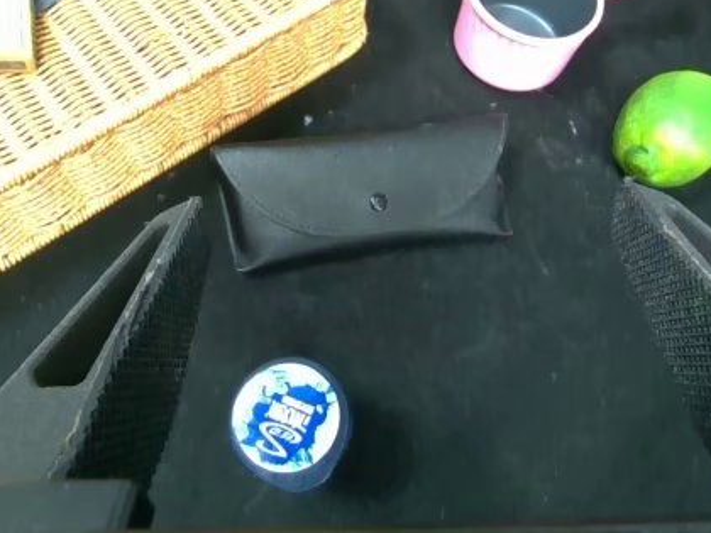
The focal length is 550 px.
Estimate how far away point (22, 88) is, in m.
0.336
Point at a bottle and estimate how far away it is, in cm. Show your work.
Location: (288, 420)
Edge pixels: (247, 378), (334, 465)
Size in pixels = √((334 - 247)² + (465 - 378)²) = 123 px
Real size ≈ 4.7 cm
Distance from the camera = focal length · real size / size in pixels = 550 · 4.7 / 123 = 21.0 cm
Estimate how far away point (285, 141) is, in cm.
30.8
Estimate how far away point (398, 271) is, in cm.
31.9
